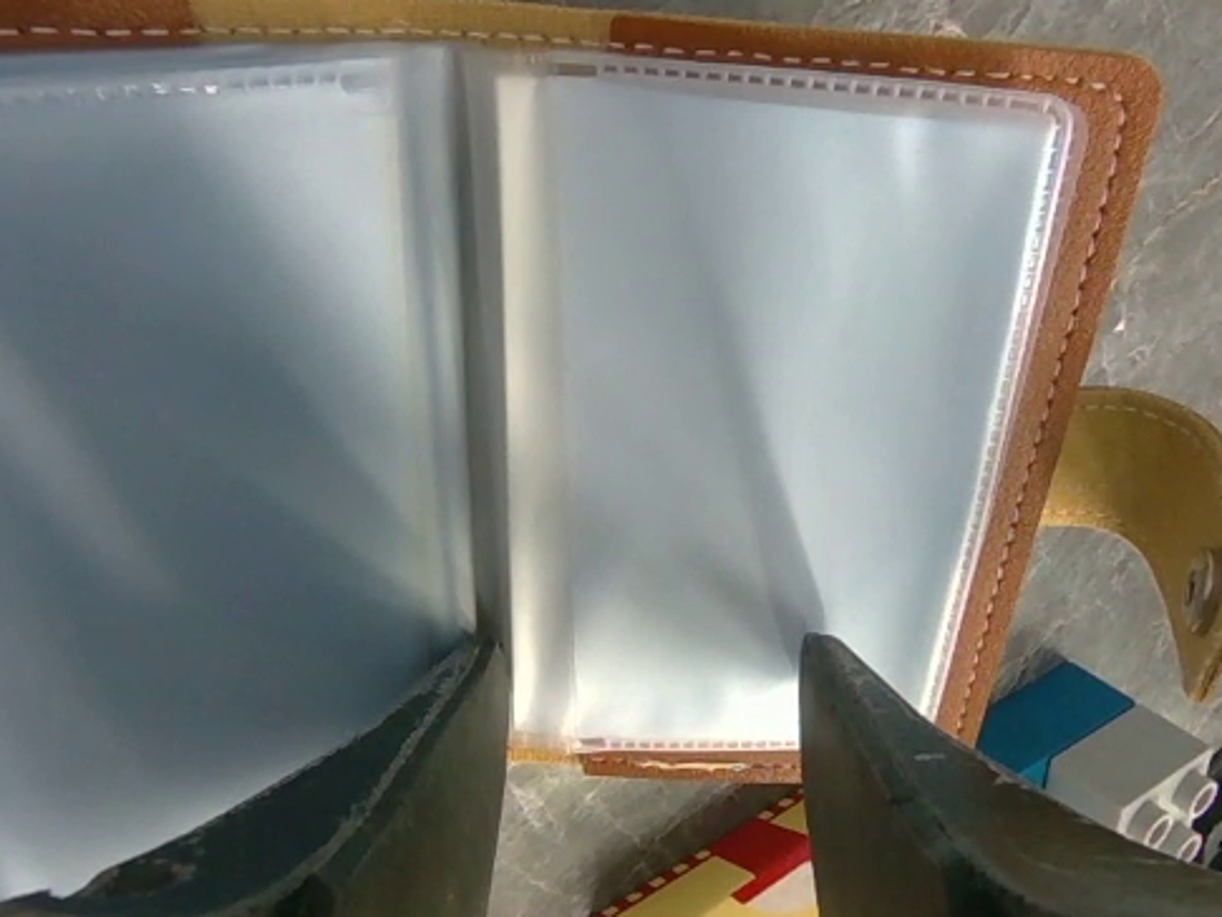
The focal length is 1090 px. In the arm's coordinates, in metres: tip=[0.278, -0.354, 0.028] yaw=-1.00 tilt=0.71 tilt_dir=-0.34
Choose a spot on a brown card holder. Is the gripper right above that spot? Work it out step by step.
Brown card holder: pixel (1114, 467)
Where the gripper would land: (648, 658)
Offset right in the picture ≈ 0.052 m
Offset up in the picture ≈ 0.026 m
Picture right, in the arm's axes = (cos(yaw), sin(yaw)) = (cos(-1.00), sin(-1.00)) = (0.540, -0.841)
Picture up, in the arm's axes = (-sin(yaw), cos(yaw)) = (0.841, 0.540)
Move = offset right × picture right + offset up × picture up = 0.052 × (0.540, -0.841) + 0.026 × (0.841, 0.540) = (0.050, -0.030) m
Target = tip + move = (0.278, -0.354) + (0.050, -0.030) = (0.328, -0.384) m
Length of the move = √(0.050² + (-0.030)²) = 0.058 m
Lined up (within 0.02 m)? 0.058 ≥ 0.02, so no
